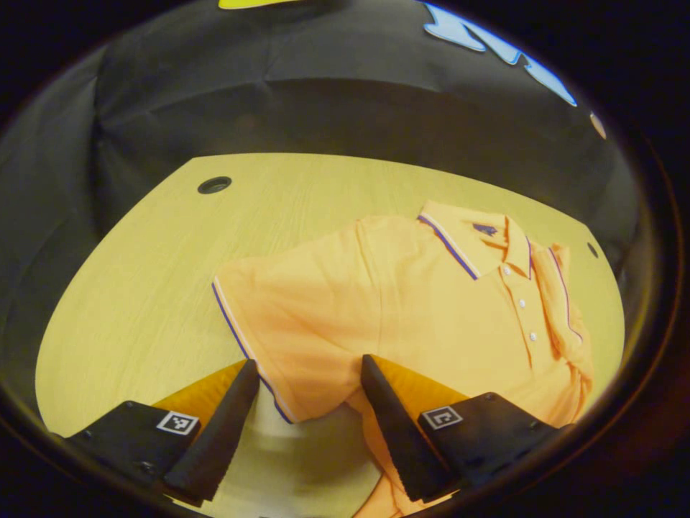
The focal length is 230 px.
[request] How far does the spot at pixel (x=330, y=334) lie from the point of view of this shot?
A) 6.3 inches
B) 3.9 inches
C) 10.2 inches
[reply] A
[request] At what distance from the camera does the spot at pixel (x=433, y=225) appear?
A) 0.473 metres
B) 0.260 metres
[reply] B
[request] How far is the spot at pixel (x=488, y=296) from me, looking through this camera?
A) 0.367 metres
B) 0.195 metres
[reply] B
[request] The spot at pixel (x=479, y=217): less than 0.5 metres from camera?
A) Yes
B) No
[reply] A
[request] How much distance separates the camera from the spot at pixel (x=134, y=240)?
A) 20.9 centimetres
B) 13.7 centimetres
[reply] A
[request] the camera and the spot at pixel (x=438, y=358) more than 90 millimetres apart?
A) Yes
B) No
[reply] A
